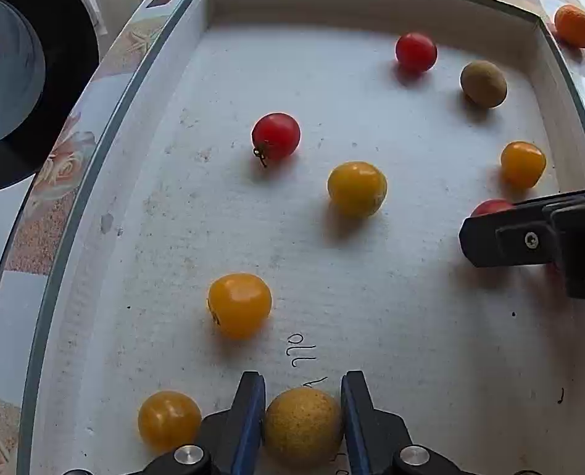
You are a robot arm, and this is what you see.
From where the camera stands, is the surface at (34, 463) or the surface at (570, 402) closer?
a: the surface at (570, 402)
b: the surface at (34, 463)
b
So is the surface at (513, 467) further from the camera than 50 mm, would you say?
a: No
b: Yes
b
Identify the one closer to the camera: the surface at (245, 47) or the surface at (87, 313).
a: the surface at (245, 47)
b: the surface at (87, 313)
b
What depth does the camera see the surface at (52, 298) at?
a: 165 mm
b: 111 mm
b
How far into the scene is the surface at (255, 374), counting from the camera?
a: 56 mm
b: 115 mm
b
